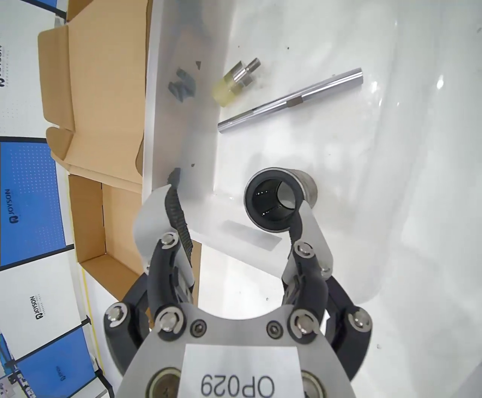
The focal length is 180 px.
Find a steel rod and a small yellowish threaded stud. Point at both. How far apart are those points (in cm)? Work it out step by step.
Steel rod: pixel (290, 101), depth: about 17.9 cm
Small yellowish threaded stud: pixel (233, 84), depth: about 19.7 cm
Offset across the image: about 6.4 cm
Depth offset = 19.7 - 17.9 = 1.8 cm
Straight-line distance = sqrt(offset across the image^2 + depth offset^2) = sqrt(6.4^2 + 1.8^2) = 6.6 cm
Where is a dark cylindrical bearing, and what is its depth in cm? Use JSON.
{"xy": [278, 200], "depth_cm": 19.8}
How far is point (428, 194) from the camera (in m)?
0.141
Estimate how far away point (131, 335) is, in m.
0.066
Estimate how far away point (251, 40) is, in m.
0.193
